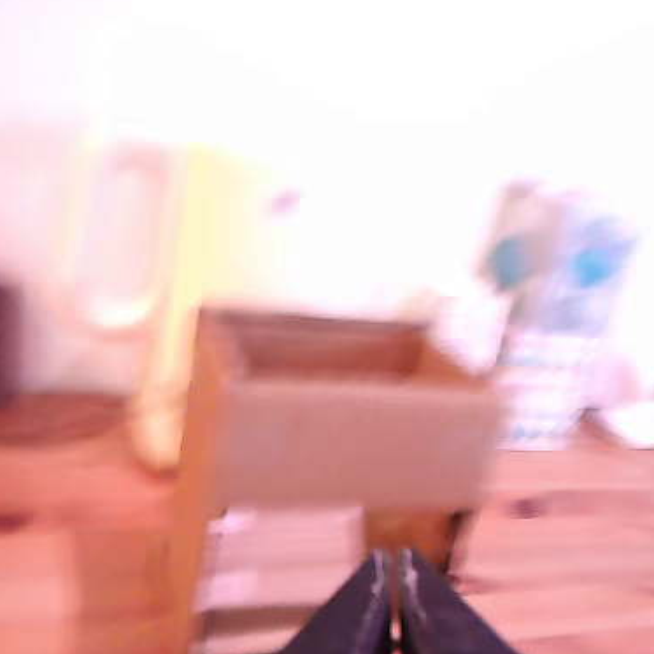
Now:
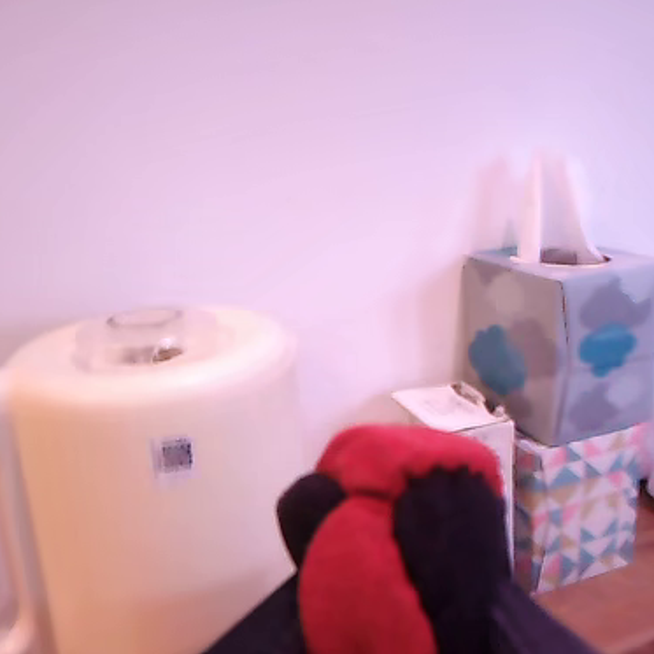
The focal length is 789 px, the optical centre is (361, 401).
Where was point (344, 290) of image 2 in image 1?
[414, 175]
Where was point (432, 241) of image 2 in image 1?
[490, 159]
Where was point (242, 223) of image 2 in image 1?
[356, 99]
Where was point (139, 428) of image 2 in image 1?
[273, 174]
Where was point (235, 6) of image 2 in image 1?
out of view
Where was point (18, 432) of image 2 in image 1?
[191, 162]
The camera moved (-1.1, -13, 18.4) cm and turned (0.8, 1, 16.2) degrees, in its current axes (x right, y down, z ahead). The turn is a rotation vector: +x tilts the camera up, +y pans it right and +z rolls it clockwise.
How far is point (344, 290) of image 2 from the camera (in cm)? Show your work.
Match in image 1: (414, 175)
Lens distortion: small
Corrected for the turn = (414, 175) rotated by (-0.8, -1, -16.2) degrees = (337, 183)
Parallax in y = 183 - 290 = -107 px
Pixels from centre = 183 - 401 = -218 px
Depth = (focal length * move down - pixels from centre * move ahead) / parallax = (789 * (-13) - (-218) * 18.4) / (-107) = (-10257 - (-4011.2)) / (-107) = -6245.8 / (-107) = 58.4 cm
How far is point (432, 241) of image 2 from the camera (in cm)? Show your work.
Match in image 1: (490, 159)
Lens distortion: small
Corrected for the turn = (490, 159) rotated by (-0.8, -1, -16.2) degrees = (405, 147)
Parallax in y = 147 - 241 = -94 px
Pixels from centre = 147 - 401 = -254 px
Depth = (focal length * move down - pixels from centre * move ahead) / parallax = (789 * (-13) - (-254) * 18.4) / (-94) = (-10257 - (-4673.6)) / (-94) = -5583.4 / (-94) = 59.4 cm
